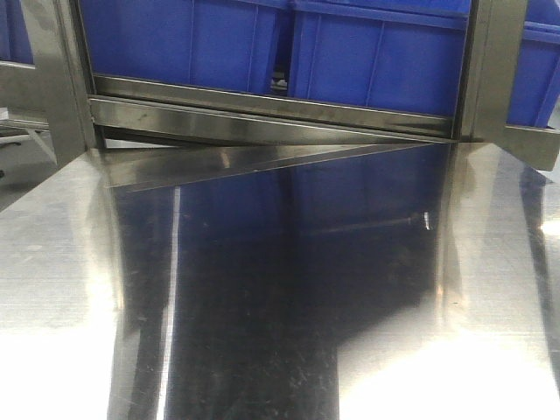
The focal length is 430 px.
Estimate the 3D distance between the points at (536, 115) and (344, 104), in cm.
33.3
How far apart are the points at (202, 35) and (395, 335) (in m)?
0.606
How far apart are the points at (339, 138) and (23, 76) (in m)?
0.506
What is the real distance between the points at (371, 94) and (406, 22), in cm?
11.9
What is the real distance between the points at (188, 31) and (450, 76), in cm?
43.7
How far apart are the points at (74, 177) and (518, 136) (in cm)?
72.8
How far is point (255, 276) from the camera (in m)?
0.341
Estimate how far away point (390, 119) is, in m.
0.706
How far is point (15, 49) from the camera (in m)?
0.717
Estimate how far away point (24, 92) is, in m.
0.689
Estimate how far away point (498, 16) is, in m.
0.603
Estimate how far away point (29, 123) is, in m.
0.736
